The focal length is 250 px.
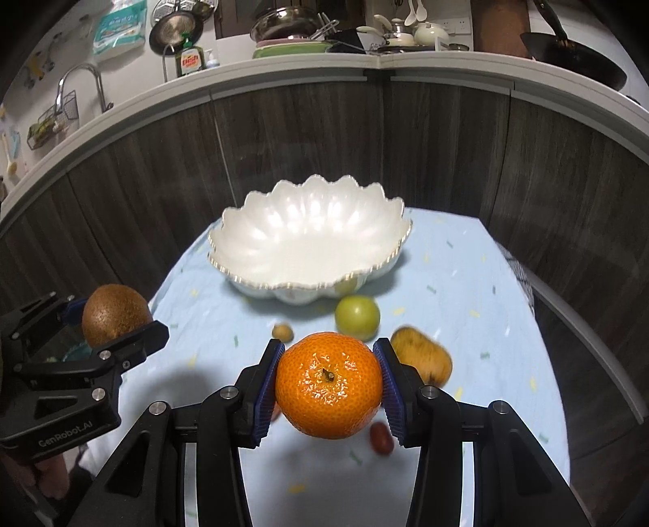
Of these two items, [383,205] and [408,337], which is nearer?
[408,337]

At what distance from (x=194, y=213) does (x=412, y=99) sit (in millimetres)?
597

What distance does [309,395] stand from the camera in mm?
81

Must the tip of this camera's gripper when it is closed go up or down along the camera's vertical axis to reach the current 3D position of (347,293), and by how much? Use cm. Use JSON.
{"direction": "up", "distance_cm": 2.1}

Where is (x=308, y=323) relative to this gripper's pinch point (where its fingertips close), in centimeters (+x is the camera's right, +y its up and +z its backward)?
(-2.4, -1.5, -15.6)

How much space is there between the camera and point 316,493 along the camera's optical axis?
0.488ft

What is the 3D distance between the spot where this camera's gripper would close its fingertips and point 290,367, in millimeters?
42

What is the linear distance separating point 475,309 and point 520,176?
0.900 feet

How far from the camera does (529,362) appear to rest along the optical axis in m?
0.201

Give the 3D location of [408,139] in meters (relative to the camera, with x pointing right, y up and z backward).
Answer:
(0.206, 0.357, -0.541)

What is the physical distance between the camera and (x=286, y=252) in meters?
0.383

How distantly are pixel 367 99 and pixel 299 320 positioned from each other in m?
0.598

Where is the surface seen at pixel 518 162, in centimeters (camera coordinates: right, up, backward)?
(33.6, 20.6, -30.9)

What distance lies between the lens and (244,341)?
0.890 feet

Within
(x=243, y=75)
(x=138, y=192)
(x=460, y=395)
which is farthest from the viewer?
(x=138, y=192)

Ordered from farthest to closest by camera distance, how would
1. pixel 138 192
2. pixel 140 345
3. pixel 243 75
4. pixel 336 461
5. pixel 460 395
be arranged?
pixel 138 192
pixel 243 75
pixel 460 395
pixel 336 461
pixel 140 345

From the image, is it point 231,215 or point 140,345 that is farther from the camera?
point 231,215

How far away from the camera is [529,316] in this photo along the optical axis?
242 mm

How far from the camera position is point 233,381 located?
0.768 feet

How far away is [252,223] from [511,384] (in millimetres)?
434

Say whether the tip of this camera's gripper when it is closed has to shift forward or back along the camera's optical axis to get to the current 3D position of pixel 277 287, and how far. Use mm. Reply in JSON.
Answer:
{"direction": "forward", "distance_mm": 112}

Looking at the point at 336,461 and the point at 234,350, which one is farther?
the point at 234,350

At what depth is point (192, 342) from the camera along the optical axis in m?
0.269

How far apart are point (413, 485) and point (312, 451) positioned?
9.3 cm

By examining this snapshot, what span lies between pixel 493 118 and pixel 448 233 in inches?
9.76

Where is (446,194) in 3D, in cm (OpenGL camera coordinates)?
(27.7, 19.7, -51.2)

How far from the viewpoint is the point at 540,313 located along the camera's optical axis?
36.5 centimetres
